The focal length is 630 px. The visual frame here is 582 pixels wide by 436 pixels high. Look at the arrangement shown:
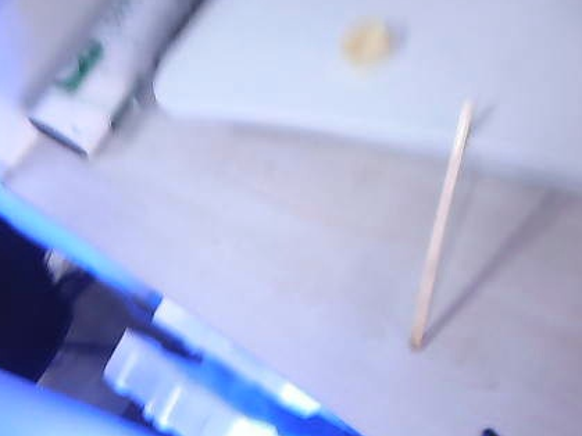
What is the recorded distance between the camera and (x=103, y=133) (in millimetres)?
628

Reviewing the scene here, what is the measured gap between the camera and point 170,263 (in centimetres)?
49.7

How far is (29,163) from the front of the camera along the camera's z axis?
71.1 centimetres

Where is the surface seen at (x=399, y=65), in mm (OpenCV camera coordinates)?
(68, -95, 392)

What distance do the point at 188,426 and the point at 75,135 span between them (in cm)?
33.2

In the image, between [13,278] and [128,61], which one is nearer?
[128,61]

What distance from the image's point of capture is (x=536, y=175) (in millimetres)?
317

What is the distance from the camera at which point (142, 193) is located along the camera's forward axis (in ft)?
1.86

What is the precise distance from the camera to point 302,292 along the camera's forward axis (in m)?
0.41

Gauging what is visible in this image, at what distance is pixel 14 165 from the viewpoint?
0.72m

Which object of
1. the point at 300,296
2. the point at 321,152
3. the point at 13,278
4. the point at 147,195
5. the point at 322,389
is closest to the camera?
the point at 322,389

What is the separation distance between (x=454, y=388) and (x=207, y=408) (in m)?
0.42

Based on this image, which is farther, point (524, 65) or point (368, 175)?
point (368, 175)

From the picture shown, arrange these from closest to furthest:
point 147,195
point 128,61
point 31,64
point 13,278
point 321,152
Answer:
point 321,152
point 147,195
point 128,61
point 31,64
point 13,278

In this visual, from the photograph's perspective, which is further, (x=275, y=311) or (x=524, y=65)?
(x=275, y=311)

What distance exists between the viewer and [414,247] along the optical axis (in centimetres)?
38.6

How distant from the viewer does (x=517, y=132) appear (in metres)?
0.32

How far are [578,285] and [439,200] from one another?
9.9cm

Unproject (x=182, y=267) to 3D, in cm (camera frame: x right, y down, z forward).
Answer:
(-8.3, 3.8, 48.7)

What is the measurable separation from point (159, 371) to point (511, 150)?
56.2 centimetres

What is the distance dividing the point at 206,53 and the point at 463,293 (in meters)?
0.30

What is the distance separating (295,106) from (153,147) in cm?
21.5

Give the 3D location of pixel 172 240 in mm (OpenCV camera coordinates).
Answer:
(-95, 18, 509)
